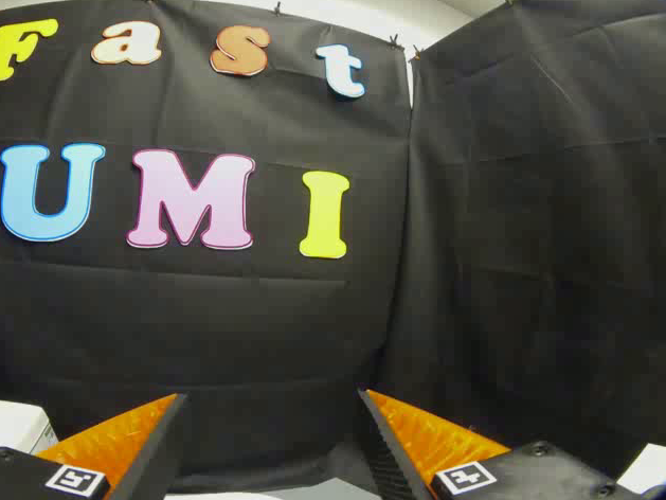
Who's closer to the camera, the surface at (340, 9) or the surface at (195, 29)? Format: JSON
Answer: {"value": "surface at (195, 29)"}
What distance separates the surface at (288, 238) from the camera (inches)? Format: JSON
Answer: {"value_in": 40.8}
Measure the surface at (485, 146) to the surface at (227, 282), straight line. (Unit: inches) Format: JSON
Answer: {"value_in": 36.8}
Estimate depth: the surface at (355, 244). (Unit: inches) Format: JSON
Answer: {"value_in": 45.6}
distance from camera to the surface at (227, 282) (inches)? Format: JSON
Answer: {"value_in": 36.6}
The surface at (355, 244) from the surface at (288, 238), distance (inches)? Format: JSON
Answer: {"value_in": 9.5}
Estimate the camera's range to the surface at (485, 146). (Unit: inches) Format: JSON
Answer: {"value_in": 39.6}
How far into the scene is the surface at (323, 280), counting from the camera (inches)? Format: JSON
Answer: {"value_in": 42.9}
